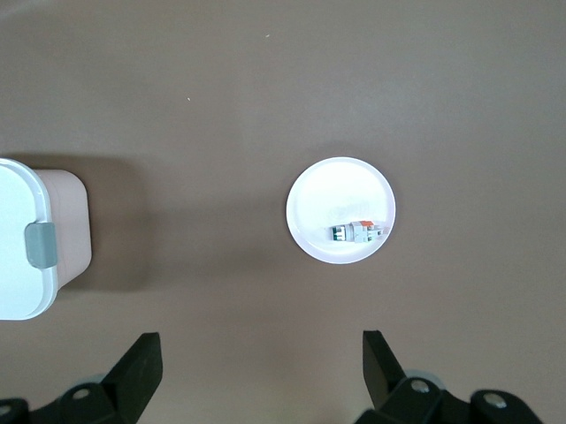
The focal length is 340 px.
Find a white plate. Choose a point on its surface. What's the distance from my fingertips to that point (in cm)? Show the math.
Where the fingertips would meet: at (262, 337), depth: about 16.4 cm
White plate: at (340, 190), depth: about 59.1 cm
Forward = object depth - fingertip depth = 59.1 - 16.4 = 42.7 cm
Right of the fingertips: about 10.7 cm
Down from the fingertips: about -9.9 cm
Straight-line distance = sqrt(forward^2 + right^2 + down^2) = sqrt(42.7^2 + 10.7^2 + (-9.9)^2) = 45.1 cm
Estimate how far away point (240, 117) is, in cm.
58.3
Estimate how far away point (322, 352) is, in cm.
65.0
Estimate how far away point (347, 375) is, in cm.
65.6
